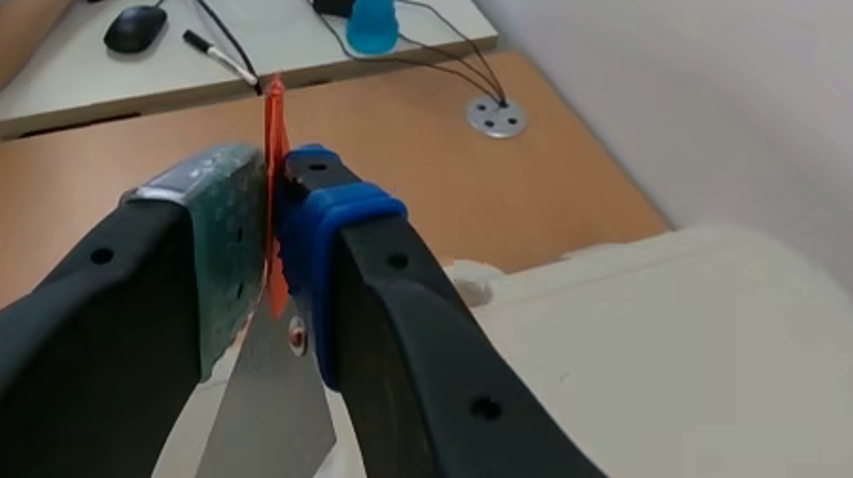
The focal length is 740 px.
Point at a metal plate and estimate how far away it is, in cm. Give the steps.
Position in the image: (498, 121)
Endpoints: (465, 112), (526, 123)
Size in the image = sqrt((526 - 465)^2 + (123 - 112)^2) = 62 px
Physical size ≈ 7.7 cm
Distance from the camera = focal length * physical size / size in the image = 740 * 7.7 / 62 = 91.9 cm
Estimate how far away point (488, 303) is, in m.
0.459
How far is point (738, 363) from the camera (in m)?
0.438
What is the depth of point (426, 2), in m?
1.070
